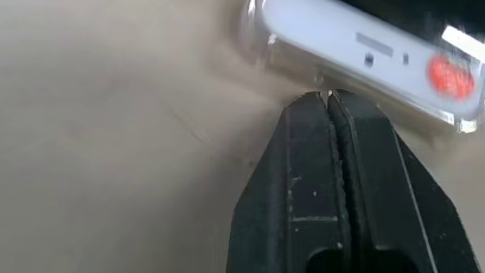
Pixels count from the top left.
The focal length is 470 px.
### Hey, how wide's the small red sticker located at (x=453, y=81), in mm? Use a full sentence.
The true width of the small red sticker located at (x=453, y=81) is 11 mm.

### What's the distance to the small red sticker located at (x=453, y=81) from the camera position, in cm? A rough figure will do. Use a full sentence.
Looking through the camera, the small red sticker located at (x=453, y=81) is about 11 cm away.

